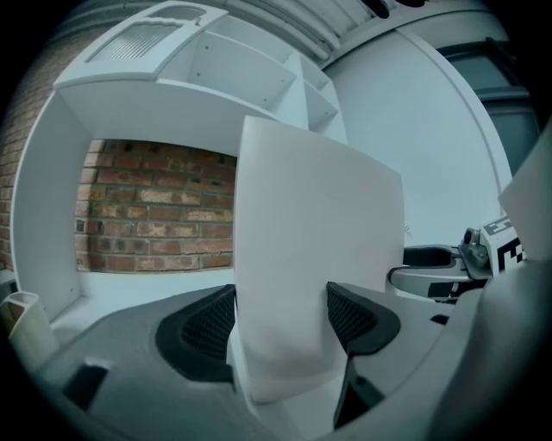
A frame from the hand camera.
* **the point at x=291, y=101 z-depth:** 15.0 inches
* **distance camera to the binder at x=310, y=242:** 3.6 inches
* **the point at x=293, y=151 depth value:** 3.6 inches
